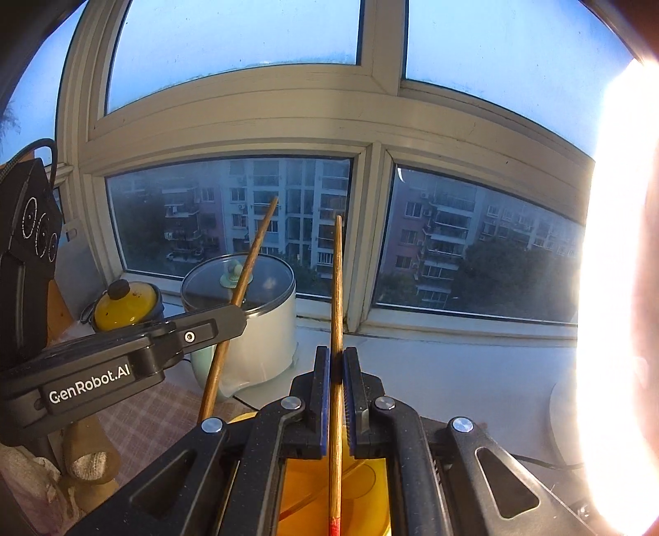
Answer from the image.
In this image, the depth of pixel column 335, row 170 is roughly 39.3 cm.
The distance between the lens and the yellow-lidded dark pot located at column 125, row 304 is 34.1 cm.
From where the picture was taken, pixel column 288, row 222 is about 45.4 cm away.
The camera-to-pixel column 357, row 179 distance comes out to 36.3 cm.
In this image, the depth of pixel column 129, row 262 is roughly 55.3 cm.
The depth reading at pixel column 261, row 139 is 32.6 cm.
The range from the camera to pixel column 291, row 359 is 38.6 cm.
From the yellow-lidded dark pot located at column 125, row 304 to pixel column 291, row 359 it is 31.9 cm.
